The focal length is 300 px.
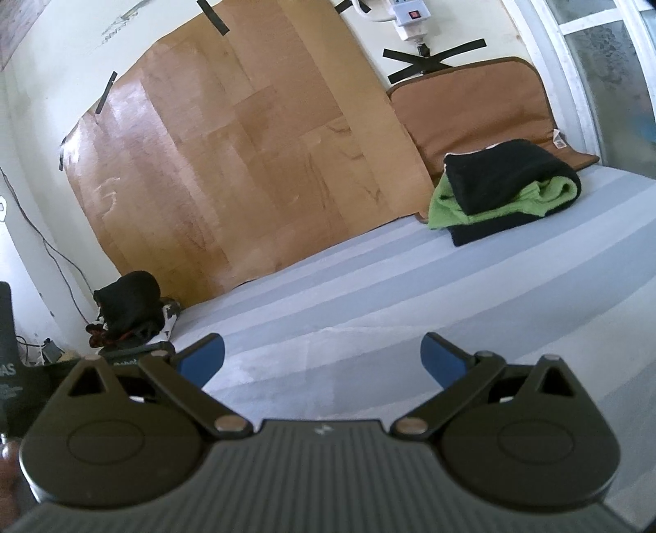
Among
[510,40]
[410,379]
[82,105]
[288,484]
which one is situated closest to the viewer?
[288,484]

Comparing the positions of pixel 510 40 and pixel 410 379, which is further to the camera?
pixel 510 40

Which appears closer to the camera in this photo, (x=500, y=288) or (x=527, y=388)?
(x=527, y=388)

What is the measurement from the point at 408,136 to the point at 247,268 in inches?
16.93

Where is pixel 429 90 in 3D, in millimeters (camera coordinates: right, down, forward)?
(201, -320, 475)

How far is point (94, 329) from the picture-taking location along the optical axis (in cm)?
51.1

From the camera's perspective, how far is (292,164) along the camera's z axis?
22.19 inches

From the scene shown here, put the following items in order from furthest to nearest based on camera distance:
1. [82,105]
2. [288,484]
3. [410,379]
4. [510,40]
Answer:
[82,105]
[510,40]
[410,379]
[288,484]

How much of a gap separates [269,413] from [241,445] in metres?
0.218

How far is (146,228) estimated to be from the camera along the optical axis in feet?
2.100

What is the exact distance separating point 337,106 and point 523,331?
0.485m

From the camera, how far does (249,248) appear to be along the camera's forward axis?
64.0cm

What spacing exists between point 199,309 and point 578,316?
663 mm

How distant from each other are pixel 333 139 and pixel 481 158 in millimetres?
273

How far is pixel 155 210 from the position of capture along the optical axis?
621 millimetres

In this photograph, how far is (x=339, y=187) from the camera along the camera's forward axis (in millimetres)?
571

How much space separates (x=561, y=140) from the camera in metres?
0.454

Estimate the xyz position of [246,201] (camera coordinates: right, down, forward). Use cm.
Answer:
(-15.1, -12.5, 60.1)

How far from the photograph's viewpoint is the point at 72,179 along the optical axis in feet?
1.953

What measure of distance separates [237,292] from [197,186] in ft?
0.787

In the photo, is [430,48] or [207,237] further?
[207,237]

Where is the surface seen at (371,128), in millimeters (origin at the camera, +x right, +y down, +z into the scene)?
(94, -249, 519)

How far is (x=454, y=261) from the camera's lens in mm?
321
